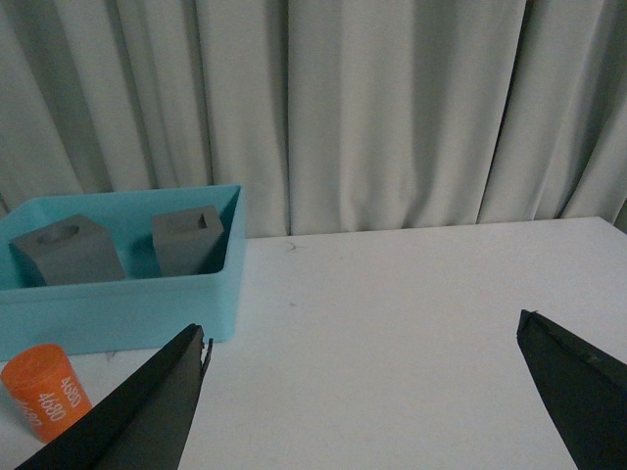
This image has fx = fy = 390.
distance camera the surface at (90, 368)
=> 42.6 centimetres
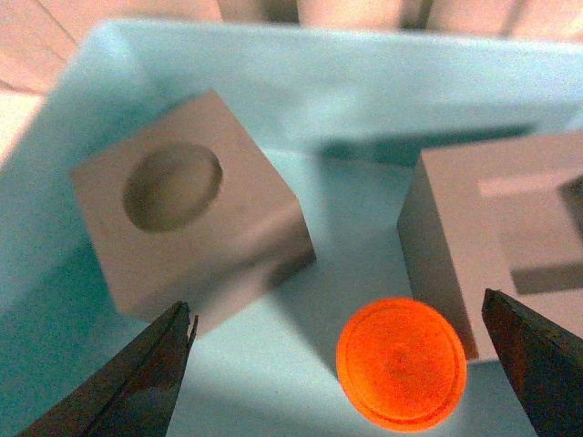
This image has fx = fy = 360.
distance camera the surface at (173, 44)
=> 20.5 centimetres
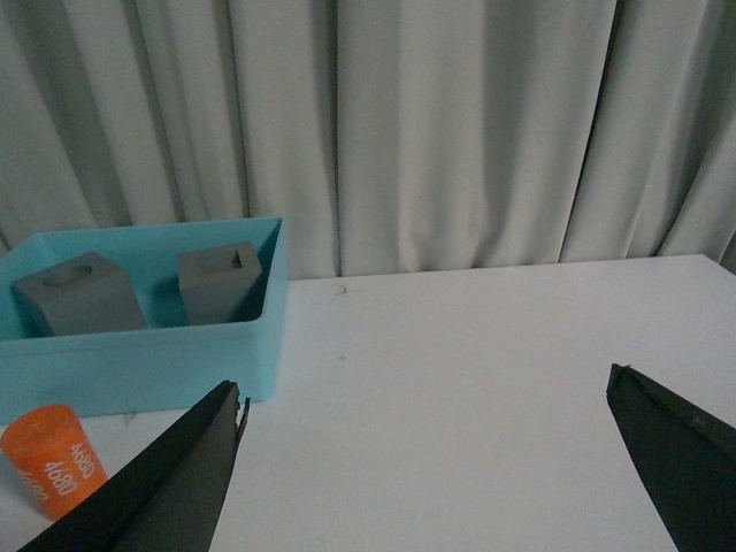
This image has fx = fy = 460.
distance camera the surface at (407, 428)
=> 42.5 centimetres
